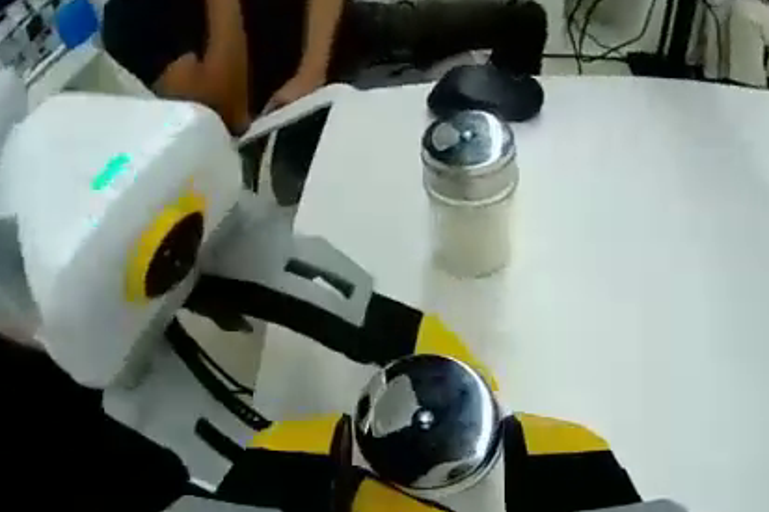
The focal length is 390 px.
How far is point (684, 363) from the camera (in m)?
0.178
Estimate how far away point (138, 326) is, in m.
0.072
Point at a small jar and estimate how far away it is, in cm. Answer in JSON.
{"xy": [472, 172], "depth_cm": 16.6}
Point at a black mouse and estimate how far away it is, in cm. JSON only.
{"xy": [483, 88], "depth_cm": 31.3}
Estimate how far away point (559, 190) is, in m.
0.263
